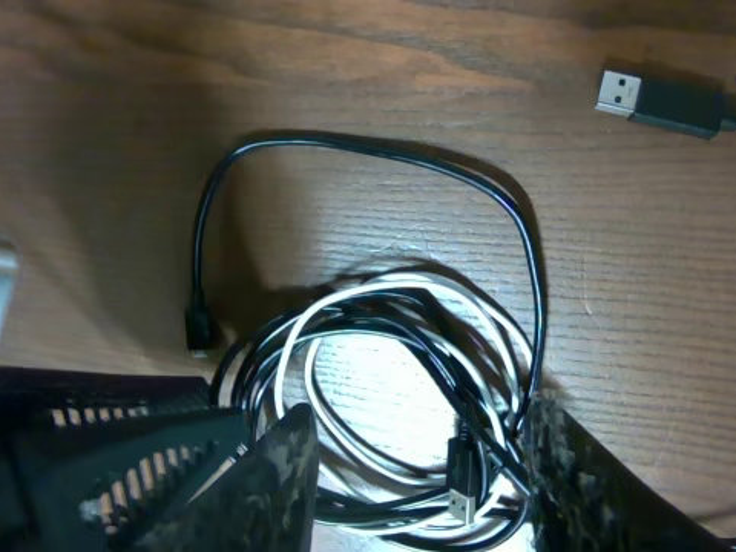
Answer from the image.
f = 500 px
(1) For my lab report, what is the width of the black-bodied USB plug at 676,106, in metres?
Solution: 0.014 m
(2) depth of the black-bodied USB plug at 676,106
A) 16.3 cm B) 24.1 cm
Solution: A
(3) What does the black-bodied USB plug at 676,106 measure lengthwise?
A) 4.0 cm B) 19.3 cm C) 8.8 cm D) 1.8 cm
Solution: A
